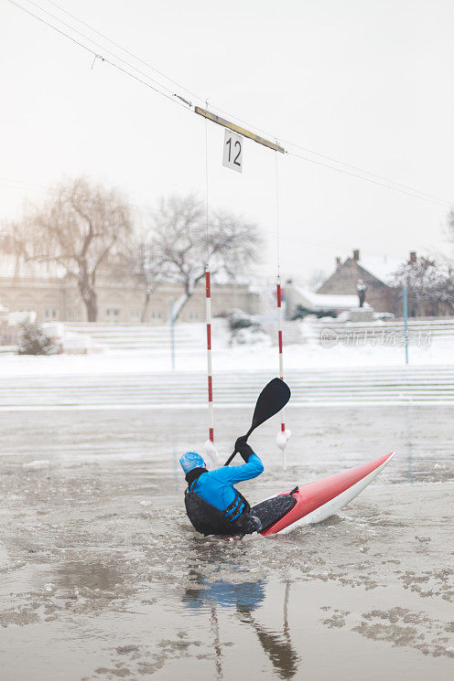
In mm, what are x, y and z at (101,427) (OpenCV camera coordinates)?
(-2433, 1680, 16334)

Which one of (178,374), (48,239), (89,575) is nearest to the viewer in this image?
(89,575)

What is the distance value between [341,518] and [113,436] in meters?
8.02

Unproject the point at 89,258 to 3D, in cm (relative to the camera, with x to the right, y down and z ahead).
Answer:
(-745, -445, 4565)

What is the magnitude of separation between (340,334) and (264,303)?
2197cm

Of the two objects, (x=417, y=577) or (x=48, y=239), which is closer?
(x=417, y=577)

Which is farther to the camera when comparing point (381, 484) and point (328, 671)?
point (381, 484)

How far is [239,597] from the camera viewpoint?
4.92 metres

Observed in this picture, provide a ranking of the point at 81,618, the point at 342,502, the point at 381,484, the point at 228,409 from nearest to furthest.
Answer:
the point at 81,618 < the point at 342,502 < the point at 381,484 < the point at 228,409

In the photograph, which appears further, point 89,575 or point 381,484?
point 381,484

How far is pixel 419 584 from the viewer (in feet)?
16.5

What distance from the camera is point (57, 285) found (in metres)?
53.2

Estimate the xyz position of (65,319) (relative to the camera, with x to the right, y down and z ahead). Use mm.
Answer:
(-10270, -1339, 53674)

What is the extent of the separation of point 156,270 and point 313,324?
13786 mm

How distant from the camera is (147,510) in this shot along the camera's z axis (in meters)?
7.61

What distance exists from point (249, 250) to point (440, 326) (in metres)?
19.0

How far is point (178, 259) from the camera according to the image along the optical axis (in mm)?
48589

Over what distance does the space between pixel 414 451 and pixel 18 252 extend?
36326mm

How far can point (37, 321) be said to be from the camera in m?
36.8

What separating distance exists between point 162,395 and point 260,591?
59.5 ft

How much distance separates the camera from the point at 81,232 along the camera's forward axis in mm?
44894

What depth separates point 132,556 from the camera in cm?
593

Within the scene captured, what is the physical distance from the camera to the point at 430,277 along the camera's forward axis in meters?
41.6
